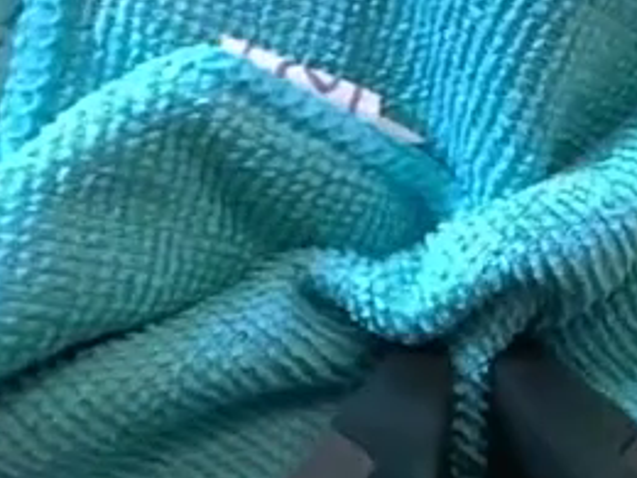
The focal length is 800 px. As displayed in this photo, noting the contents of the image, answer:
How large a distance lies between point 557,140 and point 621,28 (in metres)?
0.015

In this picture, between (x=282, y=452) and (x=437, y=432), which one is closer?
(x=437, y=432)

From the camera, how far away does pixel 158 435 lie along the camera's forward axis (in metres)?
0.096

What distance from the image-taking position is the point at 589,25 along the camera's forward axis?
88 millimetres

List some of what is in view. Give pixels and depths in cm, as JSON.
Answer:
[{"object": "teal towel", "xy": [339, 175], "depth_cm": 9.5}]

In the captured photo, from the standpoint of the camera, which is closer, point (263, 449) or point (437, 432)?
point (437, 432)

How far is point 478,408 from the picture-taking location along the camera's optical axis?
0.088 metres

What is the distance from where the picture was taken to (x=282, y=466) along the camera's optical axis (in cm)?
9.7

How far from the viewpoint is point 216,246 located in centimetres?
9.7

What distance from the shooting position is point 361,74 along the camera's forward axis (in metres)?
0.097

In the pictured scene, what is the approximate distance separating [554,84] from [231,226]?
0.137 feet

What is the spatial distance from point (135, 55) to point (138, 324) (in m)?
0.032

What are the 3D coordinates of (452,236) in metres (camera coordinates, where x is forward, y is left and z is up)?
(0.092, -0.016, 0.000)

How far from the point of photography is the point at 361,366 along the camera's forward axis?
0.313 feet

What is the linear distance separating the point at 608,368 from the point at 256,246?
0.149 feet

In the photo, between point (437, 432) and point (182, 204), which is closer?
point (437, 432)

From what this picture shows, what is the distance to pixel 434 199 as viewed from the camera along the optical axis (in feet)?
0.321

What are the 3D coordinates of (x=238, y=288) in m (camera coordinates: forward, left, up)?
(0.098, 0.009, -0.006)
